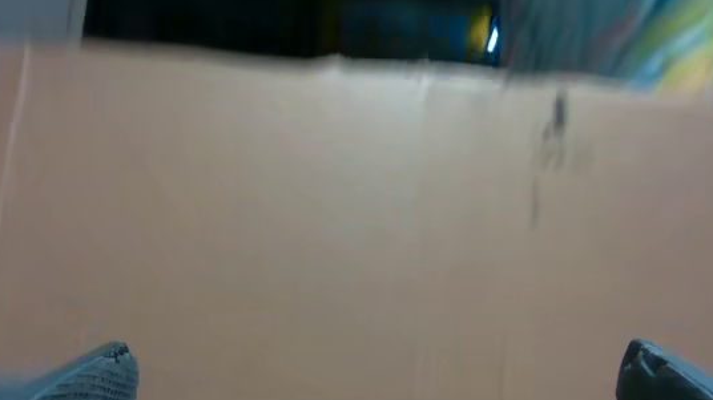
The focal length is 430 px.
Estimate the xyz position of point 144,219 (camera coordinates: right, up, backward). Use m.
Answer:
(-0.339, -0.032, -0.696)

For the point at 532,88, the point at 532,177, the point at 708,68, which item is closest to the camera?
the point at 532,177

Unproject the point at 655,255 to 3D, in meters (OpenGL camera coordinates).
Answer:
(0.518, -0.097, -0.729)

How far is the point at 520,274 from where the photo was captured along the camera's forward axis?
0.700 metres

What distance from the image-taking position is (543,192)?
29.21 inches

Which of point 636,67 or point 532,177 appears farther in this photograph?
point 636,67

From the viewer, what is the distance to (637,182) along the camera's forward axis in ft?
2.492

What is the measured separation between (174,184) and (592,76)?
2.651 m

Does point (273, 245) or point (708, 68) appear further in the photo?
point (708, 68)

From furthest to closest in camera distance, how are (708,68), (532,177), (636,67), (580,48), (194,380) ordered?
(580,48)
(636,67)
(708,68)
(532,177)
(194,380)

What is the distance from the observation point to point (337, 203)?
2.341ft

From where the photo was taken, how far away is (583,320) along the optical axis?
0.692m

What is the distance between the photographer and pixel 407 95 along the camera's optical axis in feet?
2.546

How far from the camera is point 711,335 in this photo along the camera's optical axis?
2.313ft

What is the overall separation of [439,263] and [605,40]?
2.461 meters

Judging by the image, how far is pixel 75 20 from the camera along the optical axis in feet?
9.625

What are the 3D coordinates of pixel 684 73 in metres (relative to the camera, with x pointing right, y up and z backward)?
(1.401, 0.540, -1.814)

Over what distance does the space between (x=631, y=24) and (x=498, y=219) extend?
2201mm

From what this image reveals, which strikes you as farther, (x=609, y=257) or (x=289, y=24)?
(x=289, y=24)

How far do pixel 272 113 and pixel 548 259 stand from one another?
0.531 m

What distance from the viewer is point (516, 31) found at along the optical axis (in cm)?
358.4

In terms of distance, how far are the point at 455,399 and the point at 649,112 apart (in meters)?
0.636

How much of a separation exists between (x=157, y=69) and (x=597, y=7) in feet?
9.131
